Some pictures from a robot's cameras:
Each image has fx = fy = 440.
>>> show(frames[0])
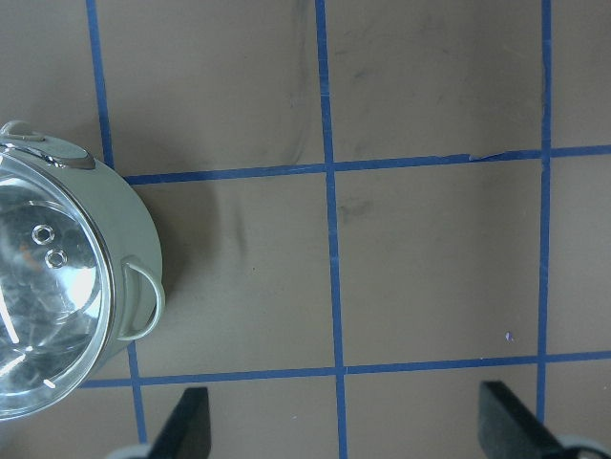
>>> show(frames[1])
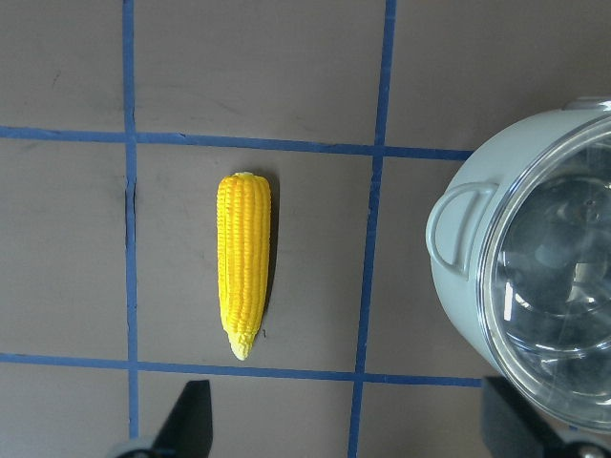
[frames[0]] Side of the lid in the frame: left.
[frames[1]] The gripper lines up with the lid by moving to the right.
